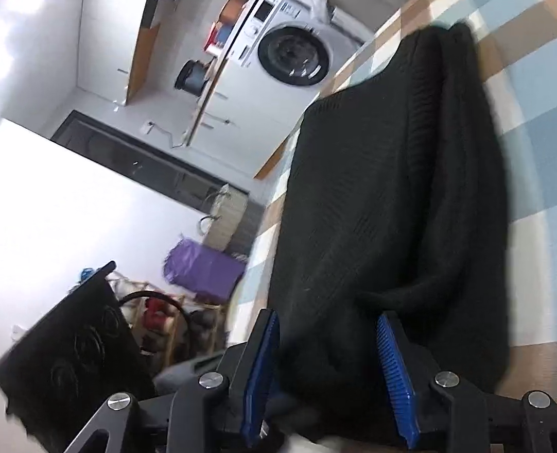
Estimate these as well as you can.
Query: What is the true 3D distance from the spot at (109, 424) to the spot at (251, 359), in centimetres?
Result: 4.6 centimetres
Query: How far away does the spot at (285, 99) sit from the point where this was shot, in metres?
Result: 2.627 metres
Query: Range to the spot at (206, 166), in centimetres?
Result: 372.2 centimetres
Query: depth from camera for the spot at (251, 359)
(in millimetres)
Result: 88 millimetres
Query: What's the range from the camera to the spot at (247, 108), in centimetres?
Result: 290.6 centimetres
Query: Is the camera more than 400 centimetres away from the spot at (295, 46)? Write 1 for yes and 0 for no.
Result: 0
